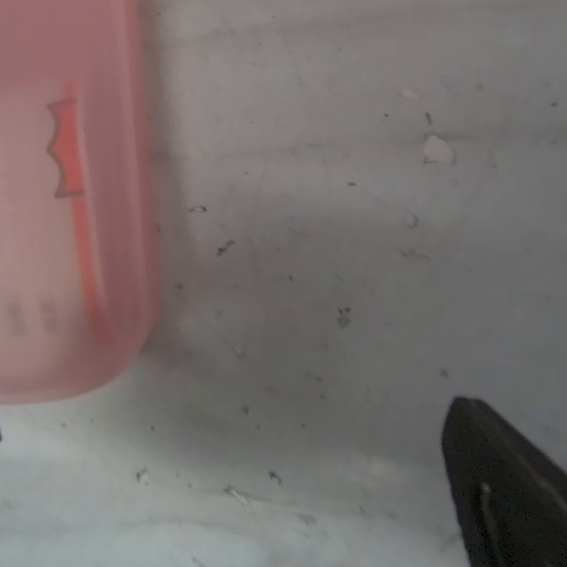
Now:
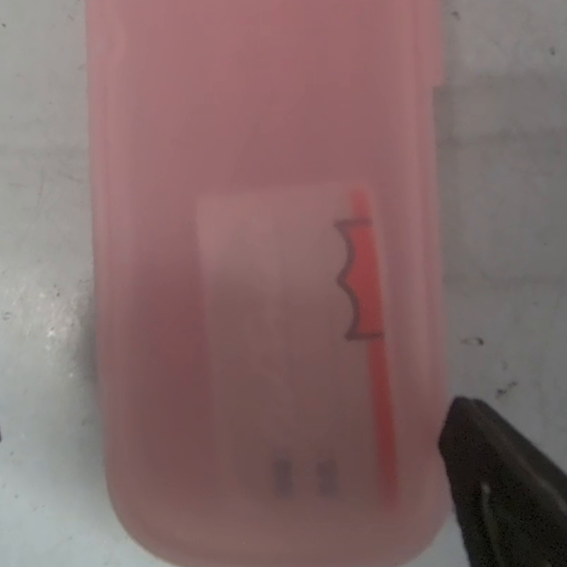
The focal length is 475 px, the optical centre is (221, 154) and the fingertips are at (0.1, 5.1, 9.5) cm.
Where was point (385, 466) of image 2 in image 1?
[89, 299]
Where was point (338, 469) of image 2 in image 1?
[55, 305]
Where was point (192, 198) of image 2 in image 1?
out of view
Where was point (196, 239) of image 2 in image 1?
out of view
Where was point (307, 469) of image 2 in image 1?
[32, 307]
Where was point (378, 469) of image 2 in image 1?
[84, 302]
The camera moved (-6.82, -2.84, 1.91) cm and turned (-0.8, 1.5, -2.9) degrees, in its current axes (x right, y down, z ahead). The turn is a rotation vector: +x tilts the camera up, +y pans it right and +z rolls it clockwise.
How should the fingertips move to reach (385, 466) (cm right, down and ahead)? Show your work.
Same point in image 1: (89, 299)
Lens distortion: small
With the camera's turn undone = (89, 299) rotated by (0.8, -1.5, 2.9) degrees = (69, 286)
Parallax in x = 69 − 385 = -316 px
Pixels from centre = 69 − 221 = -152 px
Depth = (focal length × move right − pixels from centre × move ahead) ÷ parallax = (475 × (-6.82) − (-152) × 1.91) ÷ (-316) = (-3239.5 − (-290.32)) ÷ (-316) = -2949.18 ÷ (-316) = 9.3 cm
Right of the camera ≈ 3.2 cm
Down from the camera ≈ 5.7 cm
From the fingertips = (right, down, depth) − fingertips = (3.2, 5.7, 9.3) − (0.1, 5.1, 9.5) = (3.1, 0.6, -0.2) cm
Between the fingers? maybe
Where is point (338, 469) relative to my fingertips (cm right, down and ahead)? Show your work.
Same point in image 1: (55, 305)
Lens distortion: small
With the camera's turn undone = (55, 305) rotated by (0.8, -1.5, 2.9) degrees = (34, 290)
Parallax in x = 34 − 338 = -304 px
Pixels from centre = 34 − 221 = -187 px
Depth = (focal length × move right − pixels from centre × move ahead) ÷ parallax = (475 × (-6.82) − (-187) × 1.91) ÷ (-304) = (-3239.5 − (-357.17)) ÷ (-304) = -2882.33 ÷ (-304) = 9.5 cm
Right of the camera ≈ 2.3 cm
Down from the camera ≈ 5.9 cm
From the fingertips = (right, down, depth) − fingertips = (2.3, 5.9, 9.5) − (0.1, 5.1, 9.5) = (2.2, 0.8, 0.0) cm
Between the fingers? maybe
